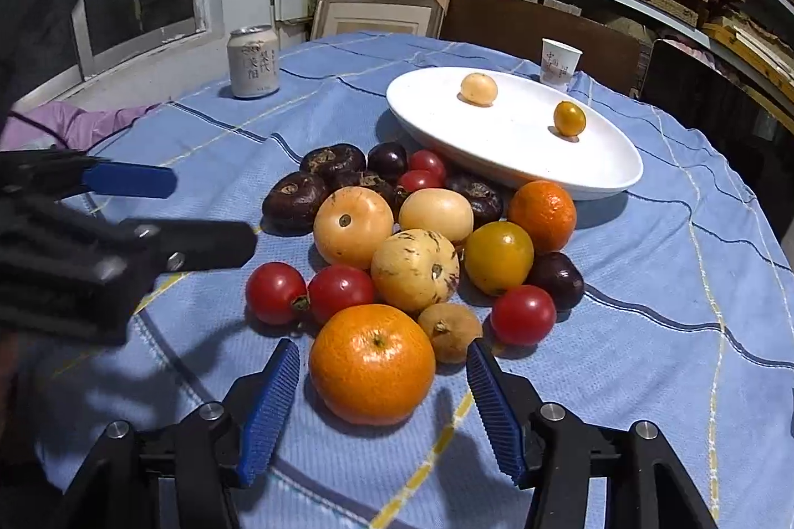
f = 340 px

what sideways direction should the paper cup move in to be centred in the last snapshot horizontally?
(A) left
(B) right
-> (A) left
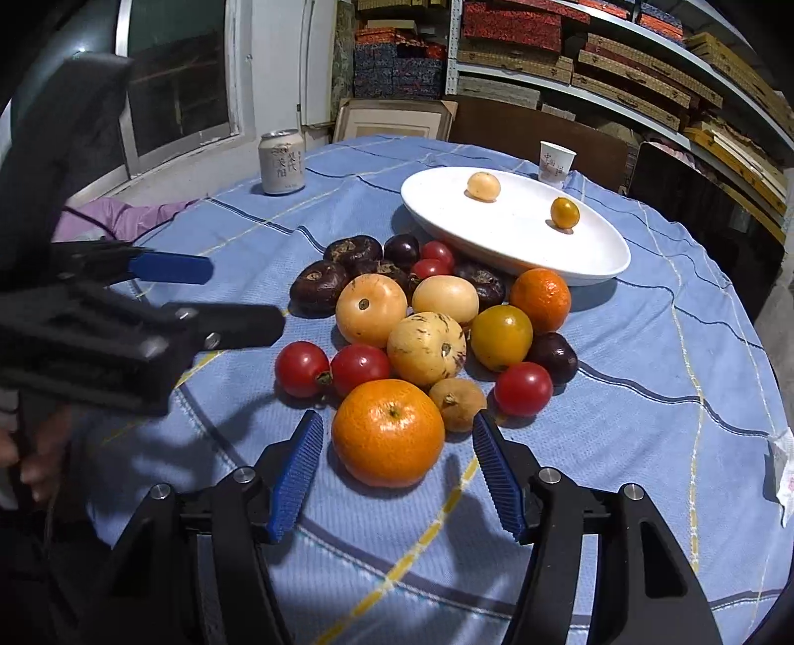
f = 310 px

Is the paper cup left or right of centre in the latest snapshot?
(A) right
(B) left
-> (A) right
